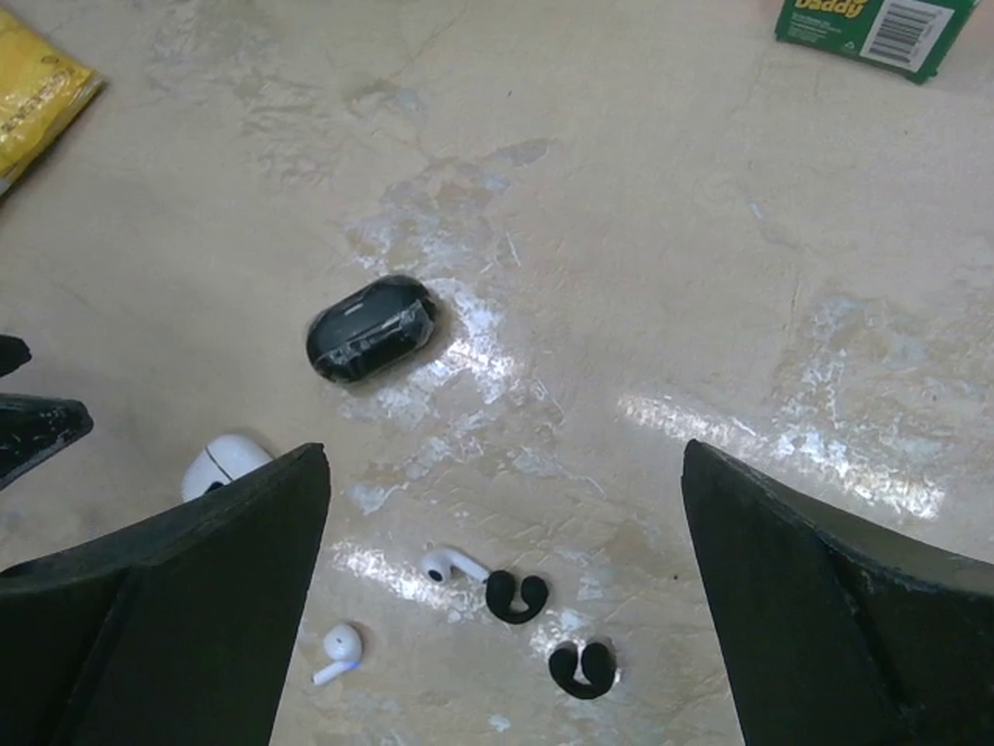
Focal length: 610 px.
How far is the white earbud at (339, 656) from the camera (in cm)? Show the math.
Physical size ≈ 2.5 cm
Endpoints: (334, 677), (349, 624)
Size in the image = √((349 - 334)² + (677 - 624)²) = 55 px
Depth = focal length × physical size / size in the image = 610 × 2.5 / 55 = 27.7 cm
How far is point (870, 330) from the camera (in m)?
0.26
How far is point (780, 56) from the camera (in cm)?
28.9
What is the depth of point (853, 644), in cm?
7.5
